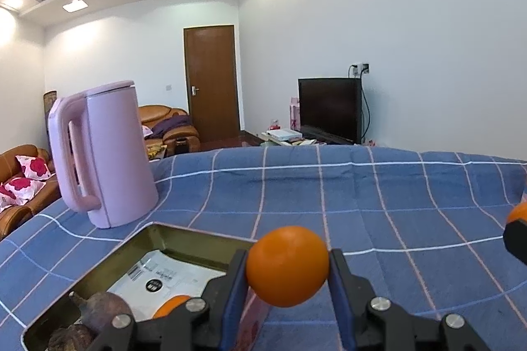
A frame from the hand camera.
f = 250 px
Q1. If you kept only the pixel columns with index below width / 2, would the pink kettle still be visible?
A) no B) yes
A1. B

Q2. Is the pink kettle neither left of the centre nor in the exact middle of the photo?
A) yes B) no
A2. B

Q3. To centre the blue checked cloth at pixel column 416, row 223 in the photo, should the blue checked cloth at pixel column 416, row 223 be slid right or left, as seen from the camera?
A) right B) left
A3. B

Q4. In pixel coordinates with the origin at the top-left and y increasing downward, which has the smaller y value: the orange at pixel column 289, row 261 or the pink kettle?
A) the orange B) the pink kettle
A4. B

